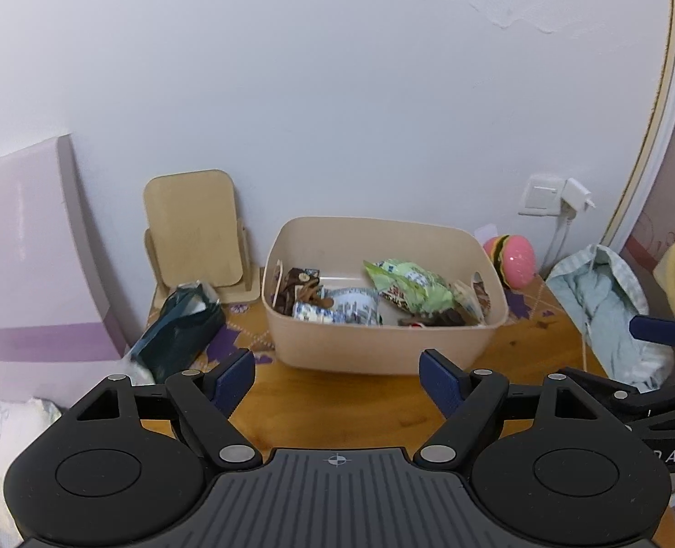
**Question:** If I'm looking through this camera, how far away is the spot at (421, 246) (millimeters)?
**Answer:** approximately 527 mm

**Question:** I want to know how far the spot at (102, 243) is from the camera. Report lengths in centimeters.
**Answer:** approximately 48.2 cm

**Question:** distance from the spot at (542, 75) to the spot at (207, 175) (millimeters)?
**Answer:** approximately 561 mm

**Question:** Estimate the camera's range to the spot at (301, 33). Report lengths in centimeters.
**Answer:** approximately 35.3 cm

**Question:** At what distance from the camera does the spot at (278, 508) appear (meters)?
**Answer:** approximately 0.047 m

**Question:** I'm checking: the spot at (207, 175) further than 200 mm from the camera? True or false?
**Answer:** true

